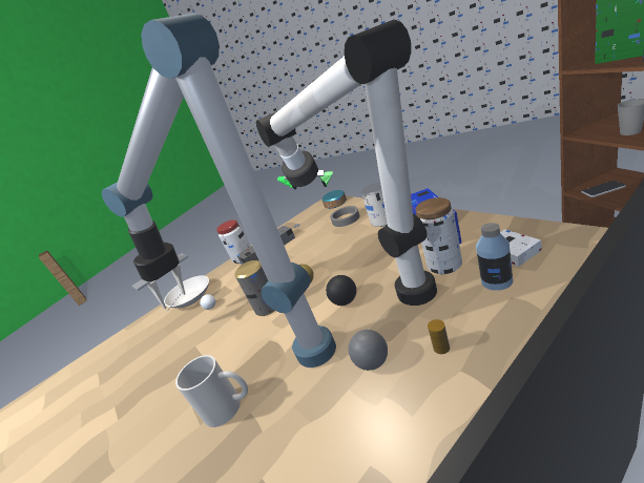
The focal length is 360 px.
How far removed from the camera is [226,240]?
1084 mm

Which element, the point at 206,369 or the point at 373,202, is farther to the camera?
the point at 373,202

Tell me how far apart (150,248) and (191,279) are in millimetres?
355

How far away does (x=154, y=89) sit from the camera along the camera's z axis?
1.523 ft

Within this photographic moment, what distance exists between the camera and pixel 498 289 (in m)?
0.669

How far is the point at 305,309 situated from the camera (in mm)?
620

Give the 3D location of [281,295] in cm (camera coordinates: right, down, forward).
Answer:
(-6.6, 8.8, 57.7)

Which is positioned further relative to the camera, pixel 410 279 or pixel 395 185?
pixel 410 279

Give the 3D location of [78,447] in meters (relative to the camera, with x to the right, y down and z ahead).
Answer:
(-0.466, 0.395, 0.677)

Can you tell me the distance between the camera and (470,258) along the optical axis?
77.6 centimetres

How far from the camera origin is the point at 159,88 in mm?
461

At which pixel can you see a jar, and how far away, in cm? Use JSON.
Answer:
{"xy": [439, 235], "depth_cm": 70.8}

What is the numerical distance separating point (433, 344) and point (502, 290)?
189mm

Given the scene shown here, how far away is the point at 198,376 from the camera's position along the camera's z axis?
2.095 ft

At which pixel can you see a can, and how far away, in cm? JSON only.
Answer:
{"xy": [253, 286], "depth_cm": 79.9}

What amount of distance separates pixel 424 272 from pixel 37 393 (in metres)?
0.983

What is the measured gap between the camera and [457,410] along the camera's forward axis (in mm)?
502

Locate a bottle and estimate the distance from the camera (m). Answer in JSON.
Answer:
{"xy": [494, 258], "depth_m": 0.637}

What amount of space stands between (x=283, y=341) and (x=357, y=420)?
0.254m

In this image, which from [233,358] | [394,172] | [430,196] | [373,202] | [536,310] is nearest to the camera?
[394,172]

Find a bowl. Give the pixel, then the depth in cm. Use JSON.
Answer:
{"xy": [190, 292], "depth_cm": 106.2}
